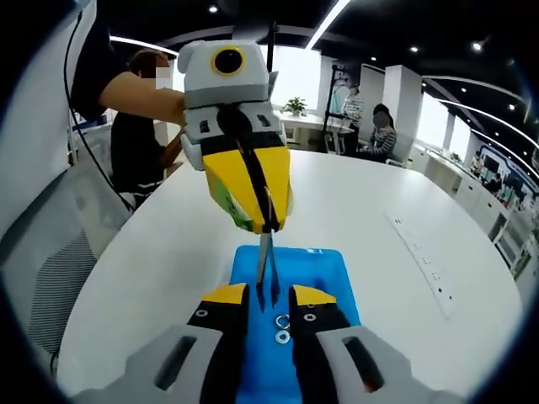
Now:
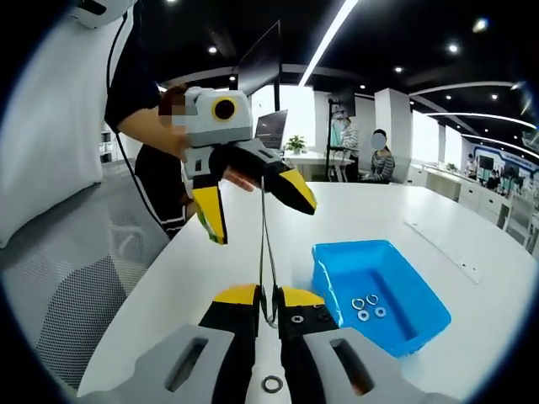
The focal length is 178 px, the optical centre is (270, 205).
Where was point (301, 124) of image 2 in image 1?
[303, 87]
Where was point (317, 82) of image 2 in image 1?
[325, 48]
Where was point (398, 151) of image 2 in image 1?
[402, 129]
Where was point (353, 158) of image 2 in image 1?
[353, 127]
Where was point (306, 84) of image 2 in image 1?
[313, 48]
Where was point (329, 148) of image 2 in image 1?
[328, 114]
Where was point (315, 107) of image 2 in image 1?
[320, 71]
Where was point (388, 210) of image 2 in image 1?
[372, 197]
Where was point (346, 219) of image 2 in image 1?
[317, 203]
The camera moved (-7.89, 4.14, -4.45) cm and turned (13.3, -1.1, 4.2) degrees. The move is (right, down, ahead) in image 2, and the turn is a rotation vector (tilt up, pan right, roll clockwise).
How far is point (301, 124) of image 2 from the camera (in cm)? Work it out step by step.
In image 1: (303, 87)
Lens distortion: too large to triangulate
Depth ≈ 401.5 cm
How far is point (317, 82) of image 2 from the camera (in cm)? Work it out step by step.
In image 1: (325, 48)
Lens distortion: too large to triangulate
Depth ≈ 358.5 cm
